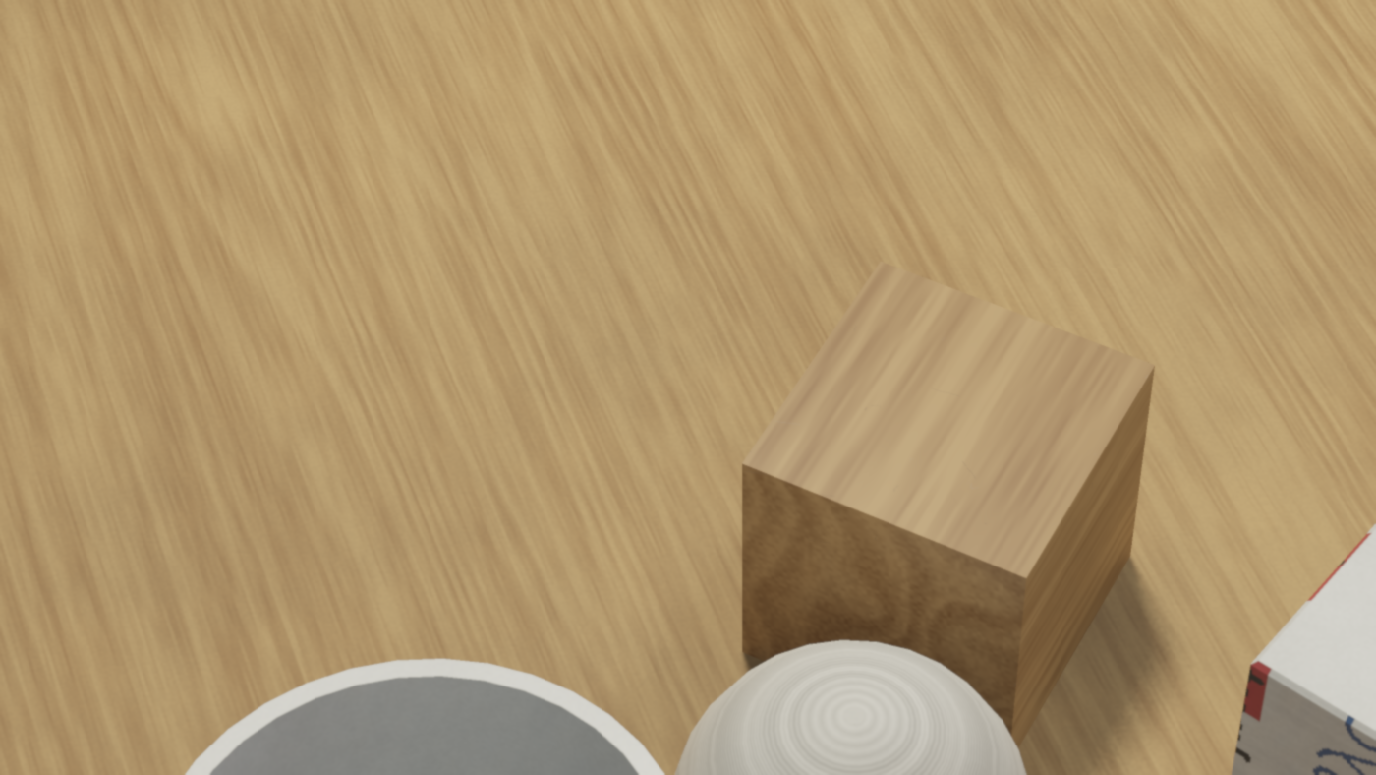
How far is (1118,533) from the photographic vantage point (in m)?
0.622

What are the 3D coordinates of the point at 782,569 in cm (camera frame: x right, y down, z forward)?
(1.6, 3.0, 60.1)

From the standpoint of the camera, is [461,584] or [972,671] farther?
[461,584]

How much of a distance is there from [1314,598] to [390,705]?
0.135m

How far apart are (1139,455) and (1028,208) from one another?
91 mm

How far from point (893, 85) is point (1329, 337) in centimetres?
10.2

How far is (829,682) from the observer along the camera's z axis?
0.551 m

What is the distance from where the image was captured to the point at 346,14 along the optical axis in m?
0.730

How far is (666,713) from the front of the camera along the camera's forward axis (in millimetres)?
616

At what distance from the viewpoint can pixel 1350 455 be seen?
2.137 feet

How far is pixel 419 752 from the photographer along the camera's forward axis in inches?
21.09

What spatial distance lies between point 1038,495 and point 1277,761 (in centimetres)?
6.6

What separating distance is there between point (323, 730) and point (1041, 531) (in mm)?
122

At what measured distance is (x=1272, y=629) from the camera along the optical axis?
626mm

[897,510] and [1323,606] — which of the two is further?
[897,510]

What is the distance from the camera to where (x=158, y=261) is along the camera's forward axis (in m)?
0.686

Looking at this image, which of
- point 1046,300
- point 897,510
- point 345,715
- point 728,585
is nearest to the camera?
point 345,715

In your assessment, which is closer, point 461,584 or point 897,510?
point 897,510

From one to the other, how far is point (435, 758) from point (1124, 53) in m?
0.251

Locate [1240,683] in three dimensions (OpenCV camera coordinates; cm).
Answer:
(9.3, 5.0, 61.9)

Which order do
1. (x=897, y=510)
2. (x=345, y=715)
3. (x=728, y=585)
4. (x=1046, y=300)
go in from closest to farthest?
(x=345, y=715) → (x=897, y=510) → (x=728, y=585) → (x=1046, y=300)

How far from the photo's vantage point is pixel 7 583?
636 millimetres

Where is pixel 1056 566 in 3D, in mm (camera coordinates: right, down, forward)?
(59, 29, 587)
